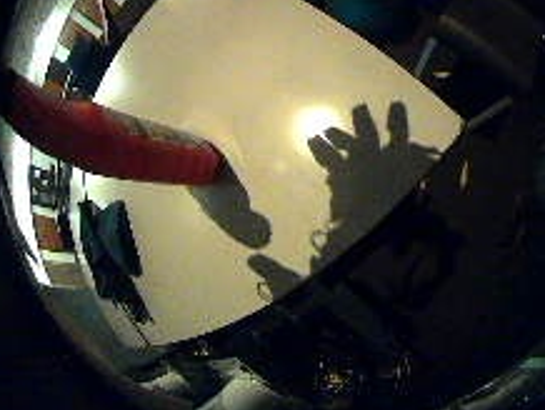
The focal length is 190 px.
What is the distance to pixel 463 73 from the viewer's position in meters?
0.48

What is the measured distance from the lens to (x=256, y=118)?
0.19m

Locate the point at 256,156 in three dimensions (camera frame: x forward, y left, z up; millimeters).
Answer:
(195, 18, 48)

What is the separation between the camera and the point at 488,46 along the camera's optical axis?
0.16m

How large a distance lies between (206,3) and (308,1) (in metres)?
0.92

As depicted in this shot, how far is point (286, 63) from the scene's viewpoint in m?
0.17

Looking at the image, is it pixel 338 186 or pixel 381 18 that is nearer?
pixel 338 186

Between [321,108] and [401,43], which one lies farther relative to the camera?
[401,43]

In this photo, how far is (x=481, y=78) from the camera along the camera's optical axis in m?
0.42

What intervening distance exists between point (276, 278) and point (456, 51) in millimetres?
798

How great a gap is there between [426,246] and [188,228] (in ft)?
3.49

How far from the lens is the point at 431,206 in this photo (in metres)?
0.77

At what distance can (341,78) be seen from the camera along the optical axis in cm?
14.4

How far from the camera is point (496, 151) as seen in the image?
52.2 centimetres

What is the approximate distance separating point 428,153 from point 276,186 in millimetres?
145

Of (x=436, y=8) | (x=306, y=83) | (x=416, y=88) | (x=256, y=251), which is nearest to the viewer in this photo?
(x=416, y=88)

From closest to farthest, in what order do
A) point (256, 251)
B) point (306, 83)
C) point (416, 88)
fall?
point (416, 88) < point (306, 83) < point (256, 251)

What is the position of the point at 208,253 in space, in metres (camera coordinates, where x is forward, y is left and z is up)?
(0.241, 0.078, -0.061)

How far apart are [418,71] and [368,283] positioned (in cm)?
112.8

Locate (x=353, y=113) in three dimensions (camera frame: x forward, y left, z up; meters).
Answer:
(0.144, -0.071, 0.080)

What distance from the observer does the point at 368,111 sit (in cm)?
13.7

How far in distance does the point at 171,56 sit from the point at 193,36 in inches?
2.37

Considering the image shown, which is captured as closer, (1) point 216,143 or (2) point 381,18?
(1) point 216,143
